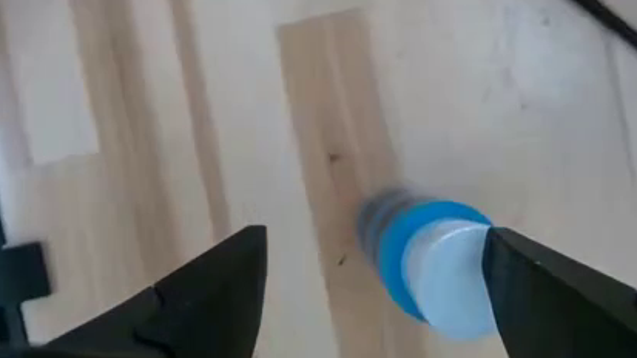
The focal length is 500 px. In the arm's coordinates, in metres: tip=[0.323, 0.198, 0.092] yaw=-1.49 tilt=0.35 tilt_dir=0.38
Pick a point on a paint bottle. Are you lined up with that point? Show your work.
Paint bottle: at (420, 233)
Going straight down, the gripper lands at: (381, 197)
Offset right in the image ≈ 0.010 m
Offset up in the image ≈ -0.002 m
Image right, in the arm's axes = (cos(yaw), sin(yaw)) = (cos(-1.49), sin(-1.49)) = (0.081, -0.997)
Image up, in the arm's axes = (-sin(yaw), cos(yaw)) = (0.997, 0.081)
Move = offset right × image right + offset up × image up = 0.010 × (0.081, -0.997) + (-0.002) × (0.997, 0.081) = (-0.001, -0.010) m
Target = tip + move = (0.323, 0.198) + (-0.001, -0.010) = (0.322, 0.188) m
Length of the move = √((-0.001)² + (-0.010)²) = 0.010 m
Lined up (within 0.02 m)? 0.010 < 0.02, so yes
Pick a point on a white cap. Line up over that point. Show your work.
White cap: at (444, 250)
Going straight down, the gripper lands at: (381, 197)
Offset right in the image ≈ 0.015 m
Offset up in the image ≈ -0.003 m
Image right, in the arm's axes = (cos(yaw), sin(yaw)) = (cos(-1.49), sin(-1.49)) = (0.081, -0.997)
Image up, in the arm's axes = (-sin(yaw), cos(yaw)) = (0.997, 0.081)
Move = offset right × image right + offset up × image up = 0.015 × (0.081, -0.997) + (-0.003) × (0.997, 0.081) = (-0.002, -0.015) m
Target = tip + move = (0.323, 0.198) + (-0.002, -0.015) = (0.321, 0.183) m
Length of the move = √((-0.002)² + (-0.015)²) = 0.015 m
Lined up before moving (within 0.02 m)? 0.015 < 0.02, so yes
